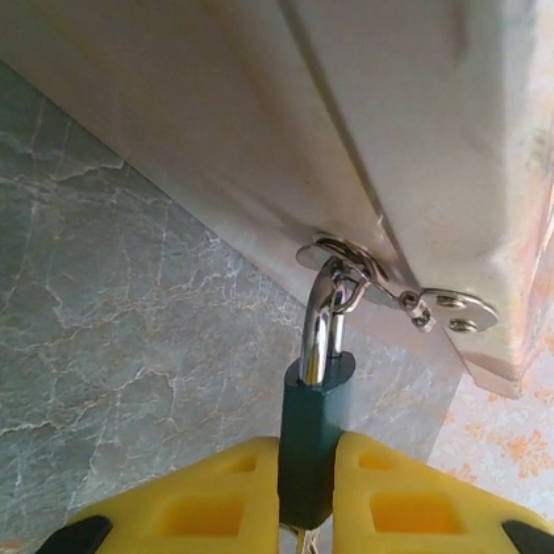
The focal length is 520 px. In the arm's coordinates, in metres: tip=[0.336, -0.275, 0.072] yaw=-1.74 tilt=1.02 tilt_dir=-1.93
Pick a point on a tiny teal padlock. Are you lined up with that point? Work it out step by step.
Tiny teal padlock: at (315, 419)
Spot straight below the gripper: (86, 346)
Error right in the picture ≈ -0.002 m
Error up in the picture ≈ 0.016 m (measured in the arm's xy plane; from this camera angle, the point appears below the landing spot)
Picture right, in the arm's axes = (cos(yaw), sin(yaw)) = (cos(-1.74), sin(-1.74)) = (-0.168, -0.986)
Picture up, in the arm's axes = (-sin(yaw), cos(yaw)) = (0.986, -0.168)
Move = error right · picture right + error up · picture up = -0.002 · (-0.168, -0.986) + 0.016 · (0.986, -0.168) = (0.016, -0.001) m
New position = tip + move = (0.336, -0.275) + (0.016, -0.001) = (0.352, -0.276) m
Length of the move = √(0.016² + (-0.001)²) = 0.016 m
Lined up (within 0.02 m)? 0.016 < 0.02, so yes
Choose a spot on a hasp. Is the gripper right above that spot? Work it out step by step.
Hasp: at (346, 266)
Spot straight below the gripper: (86, 346)
Error right in the picture ≈ 0.018 m
Error up in the picture ≈ 0.031 m
Picture right, in the arm's axes = (cos(yaw), sin(yaw)) = (cos(-1.74), sin(-1.74)) = (-0.168, -0.986)
Picture up, in the arm's axes = (-sin(yaw), cos(yaw)) = (0.986, -0.168)
Move = error right · picture right + error up · picture up = 0.018 · (-0.168, -0.986) + 0.031 · (0.986, -0.168) = (0.028, -0.023) m
New position = tip + move = (0.336, -0.275) + (0.028, -0.023) = (0.364, -0.298) m
Length of the move = √(0.028² + (-0.023)²) = 0.036 m
Lined up (within 0.02 m)? 0.036 ≥ 0.02, so no
